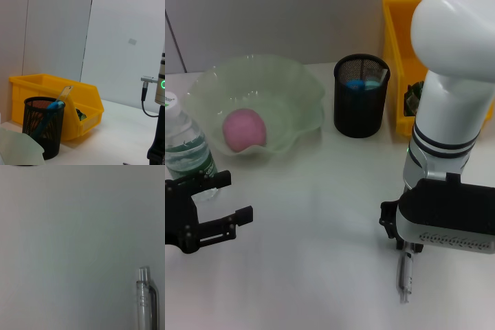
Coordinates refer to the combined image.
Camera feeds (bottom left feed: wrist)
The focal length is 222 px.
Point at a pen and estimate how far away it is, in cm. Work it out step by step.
Location: (148, 309)
Opposite edges: (136, 304), (159, 303)
Apparent size = sqrt((159 - 136)**2 + (304 - 303)**2) = 23 px
Actual size ~ 1.9 cm
Depth = focal length * actual size / apparent size = 222 * 1.9 / 23 = 18.3 cm
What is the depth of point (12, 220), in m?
0.189
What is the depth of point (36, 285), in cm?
18.7
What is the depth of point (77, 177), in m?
0.191
